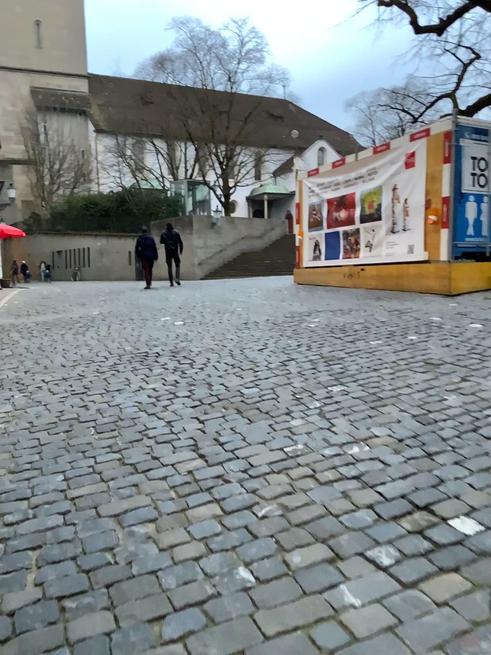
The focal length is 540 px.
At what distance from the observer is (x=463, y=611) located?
5.92ft

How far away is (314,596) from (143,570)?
0.66 m

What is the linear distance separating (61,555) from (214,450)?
1156 millimetres

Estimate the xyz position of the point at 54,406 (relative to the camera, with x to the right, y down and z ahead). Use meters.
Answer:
(-1.46, 0.66, 4.16)

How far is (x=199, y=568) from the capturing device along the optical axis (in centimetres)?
208

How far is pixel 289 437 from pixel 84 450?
1.24 meters

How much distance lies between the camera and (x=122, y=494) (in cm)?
269

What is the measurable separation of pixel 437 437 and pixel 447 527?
0.97 meters

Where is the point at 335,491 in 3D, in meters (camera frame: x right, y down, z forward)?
(0.44, 0.83, 2.64)

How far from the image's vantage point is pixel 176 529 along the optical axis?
7.73ft

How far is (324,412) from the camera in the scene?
373 cm

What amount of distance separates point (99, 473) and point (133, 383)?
1.77 metres

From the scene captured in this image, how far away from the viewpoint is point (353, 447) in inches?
123

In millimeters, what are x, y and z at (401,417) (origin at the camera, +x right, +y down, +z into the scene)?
(1027, 632, 3553)

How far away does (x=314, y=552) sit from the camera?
217 centimetres

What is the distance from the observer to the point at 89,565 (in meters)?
2.13

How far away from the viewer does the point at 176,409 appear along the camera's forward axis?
3979 millimetres
